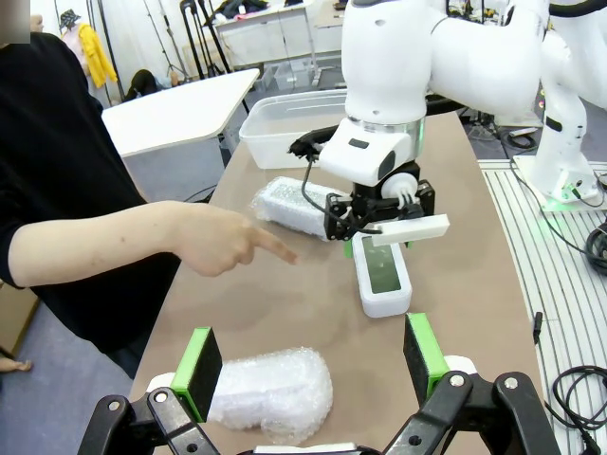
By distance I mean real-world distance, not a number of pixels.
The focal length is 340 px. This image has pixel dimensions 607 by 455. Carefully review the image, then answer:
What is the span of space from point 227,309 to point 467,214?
1.494ft

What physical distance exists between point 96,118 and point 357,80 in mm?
494

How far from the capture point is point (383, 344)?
451 millimetres

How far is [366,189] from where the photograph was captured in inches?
14.83

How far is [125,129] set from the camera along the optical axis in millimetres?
1216

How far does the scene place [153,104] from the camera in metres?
1.346

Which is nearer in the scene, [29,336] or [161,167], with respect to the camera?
[29,336]

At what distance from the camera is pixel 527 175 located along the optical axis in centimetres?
80.3

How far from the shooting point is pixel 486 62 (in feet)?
0.848

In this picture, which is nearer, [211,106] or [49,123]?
[49,123]

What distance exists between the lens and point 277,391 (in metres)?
0.349

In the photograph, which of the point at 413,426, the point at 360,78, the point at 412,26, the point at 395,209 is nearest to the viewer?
the point at 413,426

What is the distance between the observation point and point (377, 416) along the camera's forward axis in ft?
1.253

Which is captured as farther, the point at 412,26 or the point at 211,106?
the point at 211,106

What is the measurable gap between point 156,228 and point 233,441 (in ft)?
0.935

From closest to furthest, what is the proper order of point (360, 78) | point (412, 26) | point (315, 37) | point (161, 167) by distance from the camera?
point (412, 26)
point (360, 78)
point (161, 167)
point (315, 37)

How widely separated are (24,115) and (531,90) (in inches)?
25.36

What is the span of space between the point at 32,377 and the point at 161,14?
415.4 cm

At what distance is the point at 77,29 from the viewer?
113.59 inches

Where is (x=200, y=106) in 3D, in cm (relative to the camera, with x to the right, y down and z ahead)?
(-39.1, -47.0, 118.2)

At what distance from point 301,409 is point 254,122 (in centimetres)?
66.3

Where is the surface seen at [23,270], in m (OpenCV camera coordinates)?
(-0.366, 0.049, 0.338)

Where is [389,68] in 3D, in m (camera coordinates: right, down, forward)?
(0.075, -0.149, 0.282)
